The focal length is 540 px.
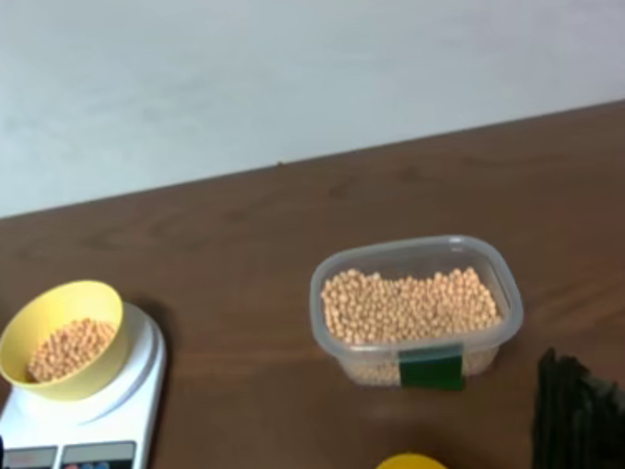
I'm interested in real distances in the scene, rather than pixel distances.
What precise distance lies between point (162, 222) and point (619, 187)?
1.755 feet

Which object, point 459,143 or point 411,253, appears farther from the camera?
point 459,143

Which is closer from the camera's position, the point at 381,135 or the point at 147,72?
the point at 147,72

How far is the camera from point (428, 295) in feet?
1.62

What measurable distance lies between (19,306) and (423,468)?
50.0cm

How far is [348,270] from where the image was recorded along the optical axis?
1.609 ft

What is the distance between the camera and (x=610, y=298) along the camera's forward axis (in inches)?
19.95

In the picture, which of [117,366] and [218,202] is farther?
[218,202]

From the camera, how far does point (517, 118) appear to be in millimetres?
744

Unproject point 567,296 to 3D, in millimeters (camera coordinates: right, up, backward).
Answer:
(226, -56, -514)

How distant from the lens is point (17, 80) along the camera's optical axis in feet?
2.16

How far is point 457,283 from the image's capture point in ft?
1.60

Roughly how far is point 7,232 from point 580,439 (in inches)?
32.76

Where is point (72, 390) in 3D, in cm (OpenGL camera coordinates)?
(-20.2, -13.1, -43.1)

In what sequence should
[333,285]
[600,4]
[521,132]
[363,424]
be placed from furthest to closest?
[521,132] → [600,4] → [333,285] → [363,424]

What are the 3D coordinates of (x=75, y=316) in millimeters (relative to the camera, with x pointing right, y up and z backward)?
(-235, -82, -509)

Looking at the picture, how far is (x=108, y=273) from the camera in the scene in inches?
25.30

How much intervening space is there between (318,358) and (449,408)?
12.0 centimetres

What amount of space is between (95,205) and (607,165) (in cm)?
66.2

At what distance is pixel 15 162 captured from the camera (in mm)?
728

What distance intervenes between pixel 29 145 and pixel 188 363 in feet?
1.39

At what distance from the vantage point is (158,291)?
0.60m

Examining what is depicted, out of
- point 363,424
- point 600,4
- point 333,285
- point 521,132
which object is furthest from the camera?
point 521,132
